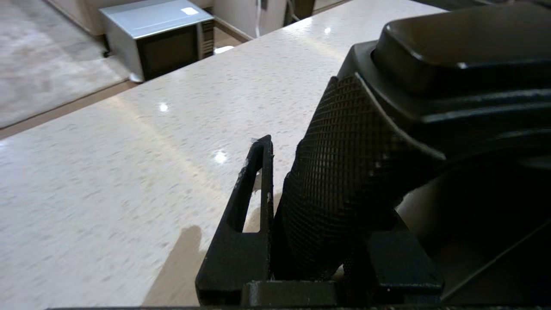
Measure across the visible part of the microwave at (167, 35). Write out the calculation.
Real span: about 55.7 cm
Endpoints: (109, 47), (213, 27)
Span in the image = sqrt((213 - 109)^2 + (47 - 27)^2) = 106 px
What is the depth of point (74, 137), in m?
0.235
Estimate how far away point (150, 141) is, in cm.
24.7
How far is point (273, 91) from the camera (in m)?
0.319
